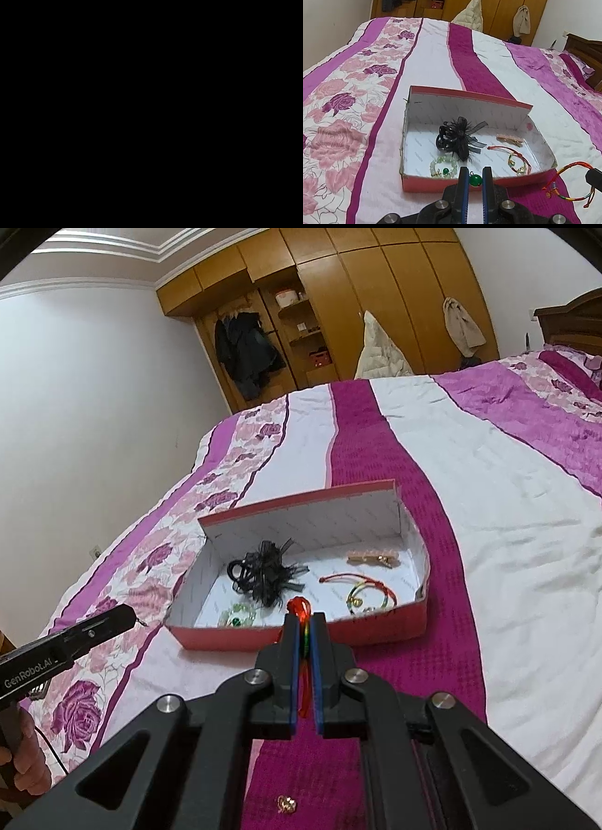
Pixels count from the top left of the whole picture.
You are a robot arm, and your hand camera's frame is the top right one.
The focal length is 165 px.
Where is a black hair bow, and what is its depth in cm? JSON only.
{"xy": [460, 138], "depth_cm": 28.2}
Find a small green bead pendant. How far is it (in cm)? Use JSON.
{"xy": [475, 180], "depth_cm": 11.9}
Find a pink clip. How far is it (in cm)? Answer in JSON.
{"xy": [509, 138], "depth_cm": 36.4}
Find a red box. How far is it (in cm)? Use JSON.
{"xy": [434, 188], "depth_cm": 21.7}
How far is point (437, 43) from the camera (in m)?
0.885
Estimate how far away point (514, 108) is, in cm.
35.7
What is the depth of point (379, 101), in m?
0.333
